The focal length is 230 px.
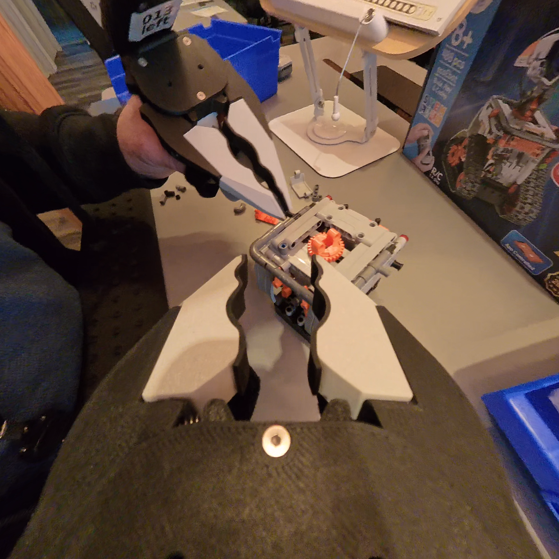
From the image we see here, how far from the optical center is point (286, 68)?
574mm

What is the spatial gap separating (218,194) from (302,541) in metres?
0.41

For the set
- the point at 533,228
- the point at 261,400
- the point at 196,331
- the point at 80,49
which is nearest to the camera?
the point at 196,331

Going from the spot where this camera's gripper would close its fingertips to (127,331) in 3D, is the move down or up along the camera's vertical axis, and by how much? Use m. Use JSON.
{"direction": "down", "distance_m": 0.071}

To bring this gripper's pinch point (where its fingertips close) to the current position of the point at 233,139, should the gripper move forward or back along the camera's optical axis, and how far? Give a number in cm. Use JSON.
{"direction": "forward", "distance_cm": 5.0}

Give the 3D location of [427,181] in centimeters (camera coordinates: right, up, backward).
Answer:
(23.2, 15.4, -36.8)

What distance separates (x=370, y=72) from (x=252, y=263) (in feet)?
1.00

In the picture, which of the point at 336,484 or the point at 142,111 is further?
the point at 142,111

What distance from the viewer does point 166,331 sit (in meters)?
0.08

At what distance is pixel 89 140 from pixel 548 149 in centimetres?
44.2

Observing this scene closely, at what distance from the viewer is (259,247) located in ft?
0.63

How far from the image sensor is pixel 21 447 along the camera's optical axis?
0.16 m

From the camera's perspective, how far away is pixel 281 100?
538 mm

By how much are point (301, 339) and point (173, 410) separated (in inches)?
8.10

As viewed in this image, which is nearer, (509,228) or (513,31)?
(513,31)

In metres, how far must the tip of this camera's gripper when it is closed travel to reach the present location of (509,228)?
0.30

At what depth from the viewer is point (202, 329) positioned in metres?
0.08

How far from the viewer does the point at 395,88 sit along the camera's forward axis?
1.722 feet

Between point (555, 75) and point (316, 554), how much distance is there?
35.9cm

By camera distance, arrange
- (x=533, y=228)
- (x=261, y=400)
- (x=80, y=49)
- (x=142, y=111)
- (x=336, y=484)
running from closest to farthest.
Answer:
1. (x=336, y=484)
2. (x=142, y=111)
3. (x=261, y=400)
4. (x=533, y=228)
5. (x=80, y=49)

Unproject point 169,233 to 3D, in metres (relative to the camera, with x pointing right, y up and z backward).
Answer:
(-0.164, 0.068, -0.349)

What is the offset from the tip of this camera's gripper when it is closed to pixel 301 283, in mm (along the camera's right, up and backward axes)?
(17, -18, -28)

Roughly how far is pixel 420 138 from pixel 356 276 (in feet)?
1.07

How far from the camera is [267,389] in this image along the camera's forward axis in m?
0.23

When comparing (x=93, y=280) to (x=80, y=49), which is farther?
(x=80, y=49)

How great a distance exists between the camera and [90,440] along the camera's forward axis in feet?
0.17

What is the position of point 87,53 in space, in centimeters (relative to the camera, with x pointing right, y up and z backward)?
(-284.4, 334.7, -346.8)
